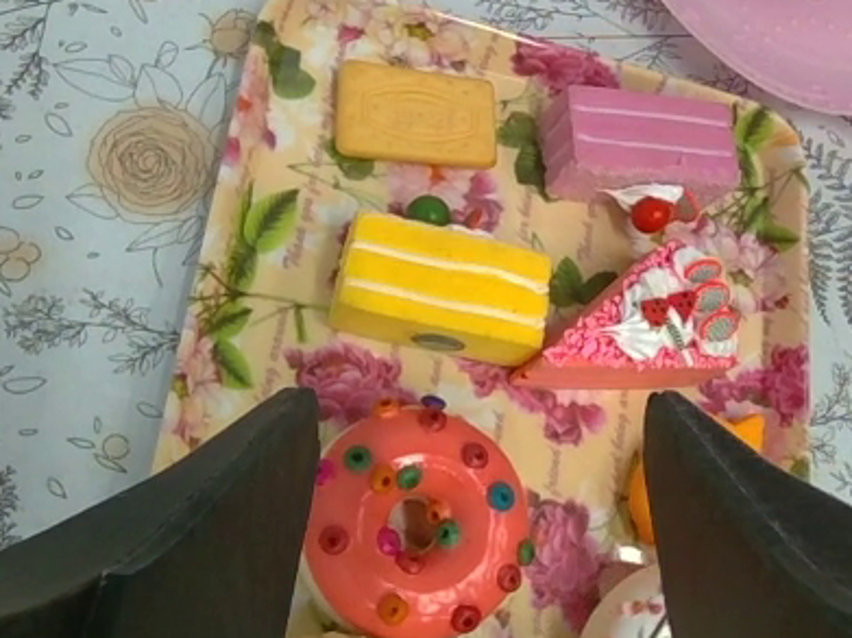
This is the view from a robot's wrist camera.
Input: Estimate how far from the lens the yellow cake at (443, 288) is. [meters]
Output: approximately 0.285 m
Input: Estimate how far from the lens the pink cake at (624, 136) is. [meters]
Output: approximately 0.324 m
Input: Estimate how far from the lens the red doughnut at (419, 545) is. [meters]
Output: approximately 0.260 m
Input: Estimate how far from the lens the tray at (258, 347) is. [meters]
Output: approximately 0.292 m
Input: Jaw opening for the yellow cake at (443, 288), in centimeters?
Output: approximately 3.8 cm
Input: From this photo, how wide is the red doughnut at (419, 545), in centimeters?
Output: approximately 6.4 cm
